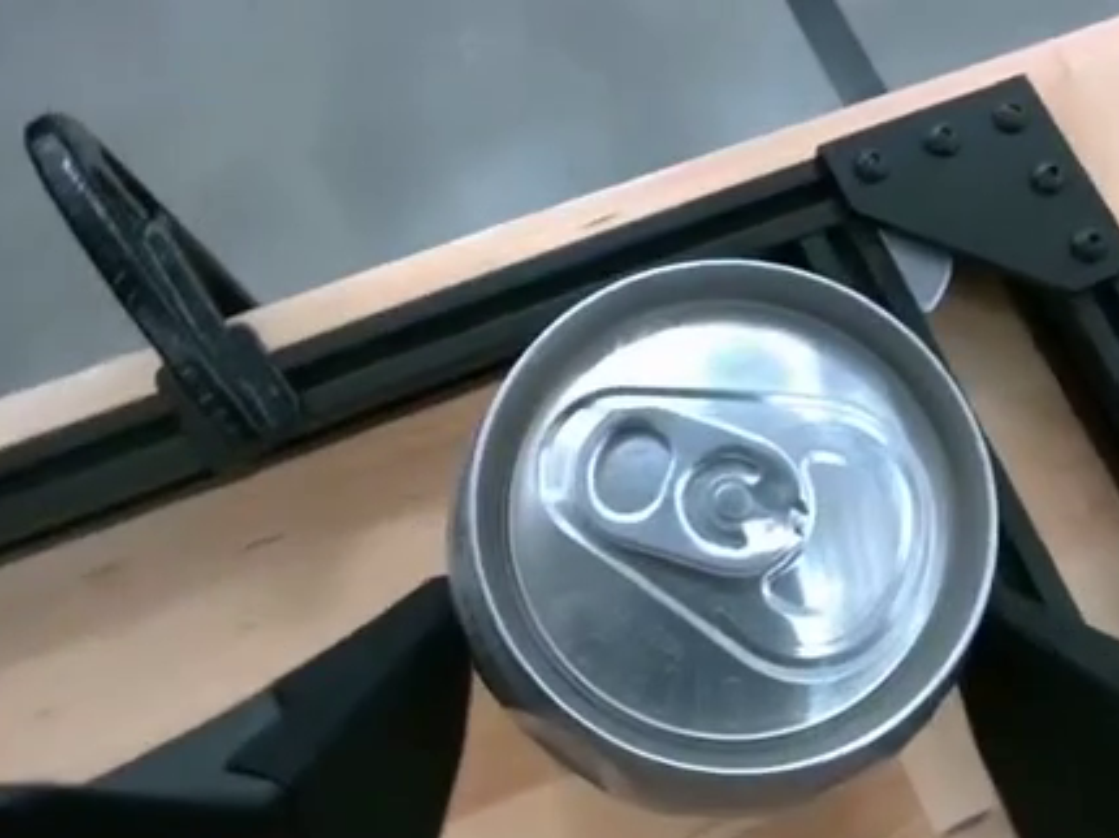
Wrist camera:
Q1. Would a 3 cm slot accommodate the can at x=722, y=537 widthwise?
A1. no

